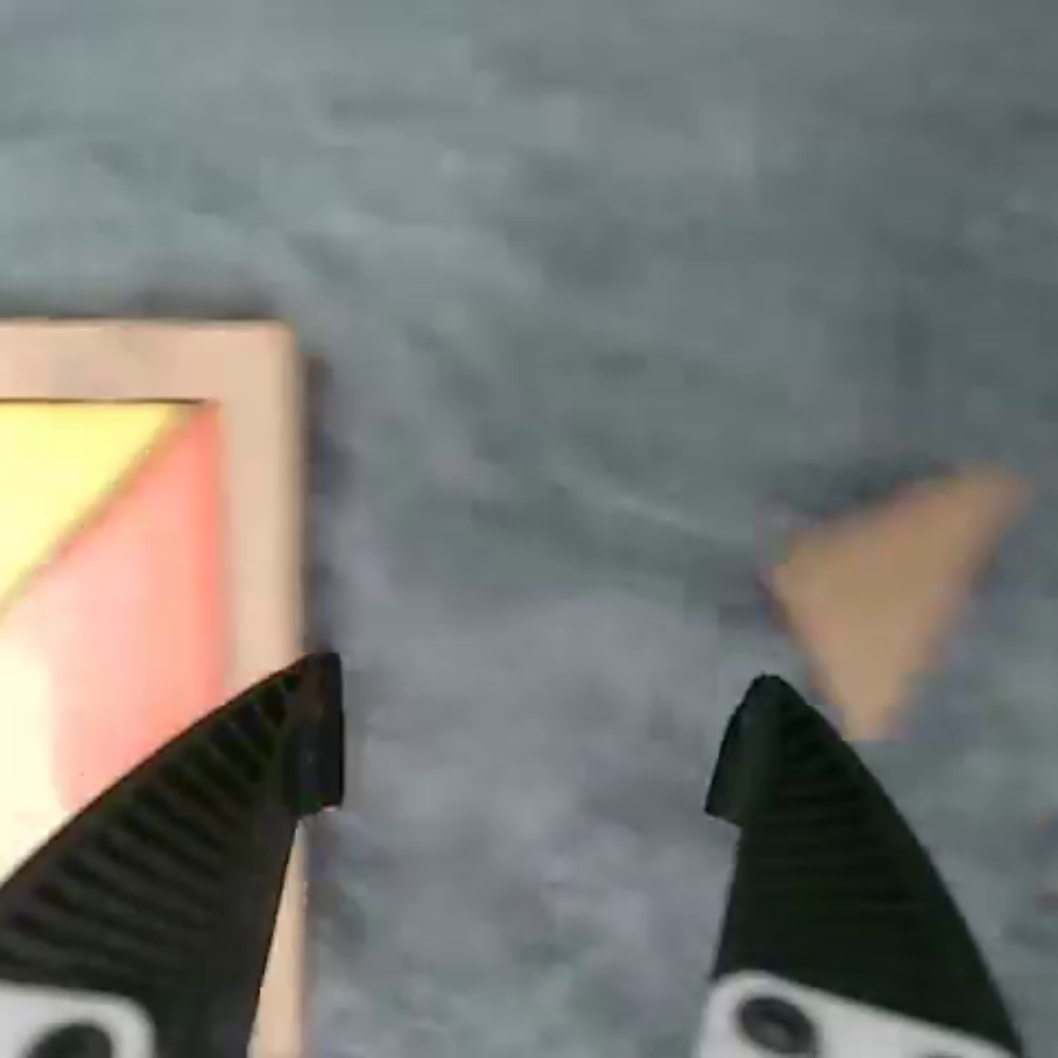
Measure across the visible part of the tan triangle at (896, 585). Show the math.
Real span ≈ 2.9 cm
Edges: (804, 530), (957, 621)
Span in pixels = √((957 − 804)² + (621 − 530)²) = 178 px
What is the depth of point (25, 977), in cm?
7.8
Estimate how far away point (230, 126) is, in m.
0.133
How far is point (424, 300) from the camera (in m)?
0.139
